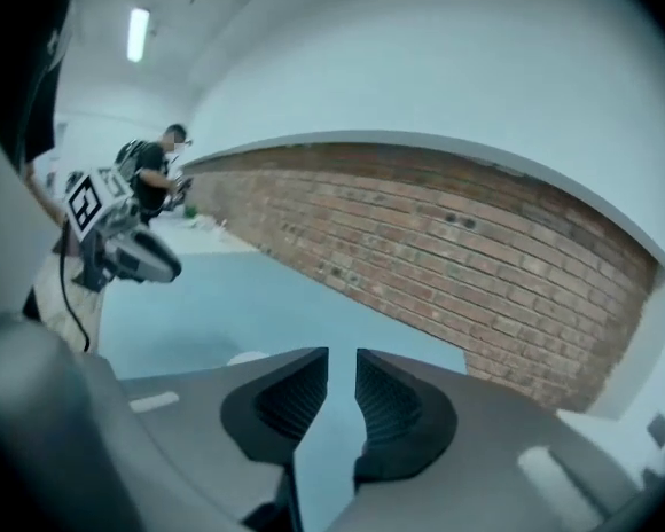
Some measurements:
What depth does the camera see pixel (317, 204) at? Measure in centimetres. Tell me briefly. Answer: The depth of pixel (317, 204) is 81.1 centimetres.
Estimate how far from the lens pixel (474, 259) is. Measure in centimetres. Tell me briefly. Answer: Seen from the camera, pixel (474, 259) lies at a depth of 47.1 centimetres.
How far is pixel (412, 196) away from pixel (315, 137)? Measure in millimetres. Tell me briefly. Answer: The actual distance between pixel (412, 196) and pixel (315, 137) is close to 505 millimetres.
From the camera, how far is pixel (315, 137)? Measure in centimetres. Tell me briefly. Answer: Pixel (315, 137) lies at roughly 67.7 centimetres from the camera.
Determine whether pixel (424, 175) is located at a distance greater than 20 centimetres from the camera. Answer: yes
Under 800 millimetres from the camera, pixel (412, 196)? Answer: yes
